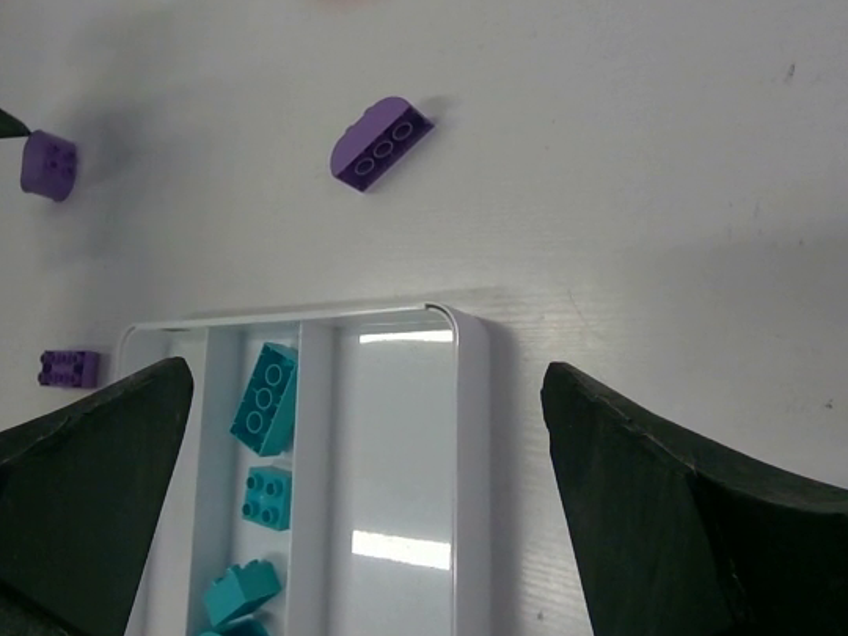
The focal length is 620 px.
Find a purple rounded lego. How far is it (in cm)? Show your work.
Position in the image: (51, 156)
Opposite edges: (40, 193), (58, 137)
Span in pixels = √((58 - 40)² + (193 - 137)²) = 59 px
Physical span ≈ 5.6 cm
Distance from the camera = focal length × physical span / span in pixels = 620 × 5.6 / 59 = 58.8 cm
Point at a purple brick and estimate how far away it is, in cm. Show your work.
Position in the image: (385, 132)
Opposite edges: (336, 178), (412, 107)
Span in pixels = √((412 - 336)² + (178 - 107)²) = 104 px
Physical span ≈ 6.2 cm
Distance from the camera = focal length × physical span / span in pixels = 620 × 6.2 / 104 = 37.0 cm
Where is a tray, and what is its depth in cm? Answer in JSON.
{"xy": [382, 553], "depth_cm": 34.9}
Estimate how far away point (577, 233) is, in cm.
32.3
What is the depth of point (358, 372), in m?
0.376
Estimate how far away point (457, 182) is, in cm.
36.6
